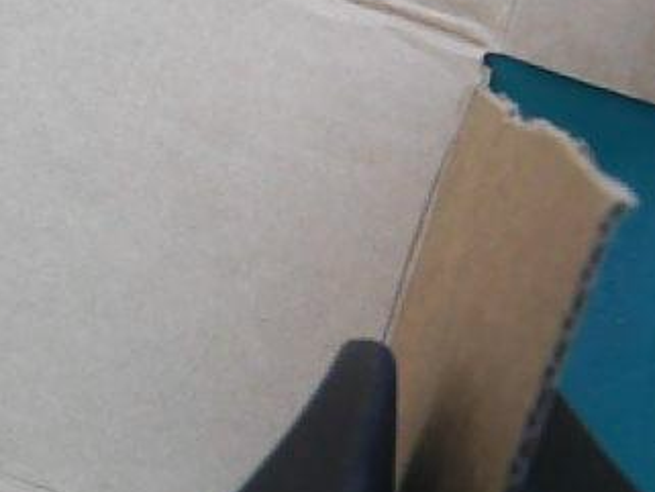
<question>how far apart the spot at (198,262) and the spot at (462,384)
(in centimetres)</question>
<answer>About 9.7 cm.</answer>
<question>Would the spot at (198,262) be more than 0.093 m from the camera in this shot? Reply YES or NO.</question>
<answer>YES.</answer>
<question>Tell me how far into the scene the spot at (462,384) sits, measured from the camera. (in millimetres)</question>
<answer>That's 101 mm.</answer>
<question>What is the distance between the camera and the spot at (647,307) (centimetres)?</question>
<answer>Close to 16.9 cm.</answer>
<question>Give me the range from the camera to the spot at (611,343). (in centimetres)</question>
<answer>Its depth is about 17.4 cm.</answer>
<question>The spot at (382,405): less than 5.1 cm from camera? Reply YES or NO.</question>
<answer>NO.</answer>
